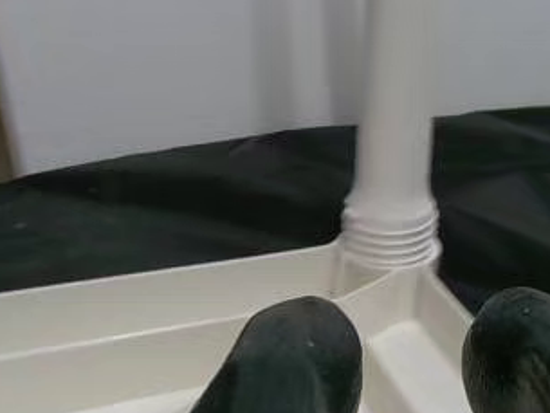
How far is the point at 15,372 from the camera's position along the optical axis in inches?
11.87

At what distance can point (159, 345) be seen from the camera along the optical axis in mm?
313

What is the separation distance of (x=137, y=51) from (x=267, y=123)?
0.111m

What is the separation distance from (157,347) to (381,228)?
117 millimetres

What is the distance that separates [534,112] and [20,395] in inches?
20.76

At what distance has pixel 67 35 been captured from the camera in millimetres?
521

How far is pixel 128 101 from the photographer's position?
21.56 inches

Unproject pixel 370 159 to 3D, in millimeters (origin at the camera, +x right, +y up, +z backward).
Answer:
(45, 21, -341)

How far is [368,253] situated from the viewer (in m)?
0.354

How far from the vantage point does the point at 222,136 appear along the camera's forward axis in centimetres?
58.0

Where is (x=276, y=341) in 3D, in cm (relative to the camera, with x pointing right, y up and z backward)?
(0.0, -1.5, -8.2)

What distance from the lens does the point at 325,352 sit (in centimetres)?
8.4

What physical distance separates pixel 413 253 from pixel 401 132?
0.196ft

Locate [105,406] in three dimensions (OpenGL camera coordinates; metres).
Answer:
(-0.071, -0.085, -0.311)

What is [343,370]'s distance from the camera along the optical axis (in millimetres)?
86

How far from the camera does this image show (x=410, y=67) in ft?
1.033
